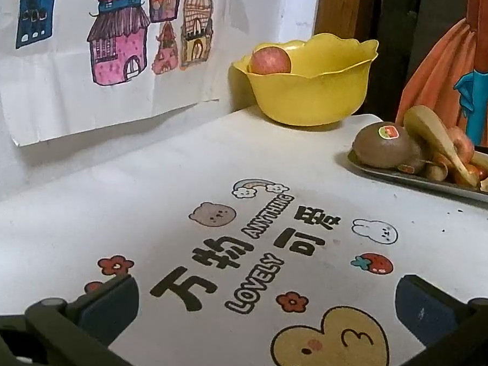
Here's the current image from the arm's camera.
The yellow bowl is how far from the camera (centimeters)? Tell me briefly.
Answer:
Somewhere near 51.4 cm.
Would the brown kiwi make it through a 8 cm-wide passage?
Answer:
yes
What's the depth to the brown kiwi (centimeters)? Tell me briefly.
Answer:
Looks like 40.9 cm.
